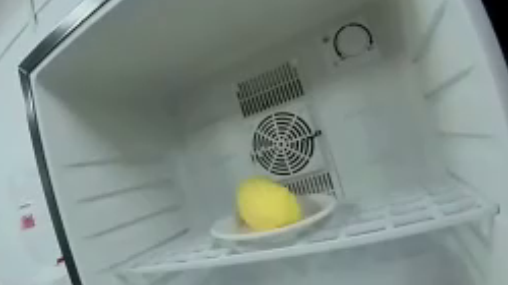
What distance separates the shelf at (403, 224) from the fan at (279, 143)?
208 millimeters

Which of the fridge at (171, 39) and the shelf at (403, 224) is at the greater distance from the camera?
the fridge

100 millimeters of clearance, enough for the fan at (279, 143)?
yep

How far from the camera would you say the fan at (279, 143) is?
385 millimeters

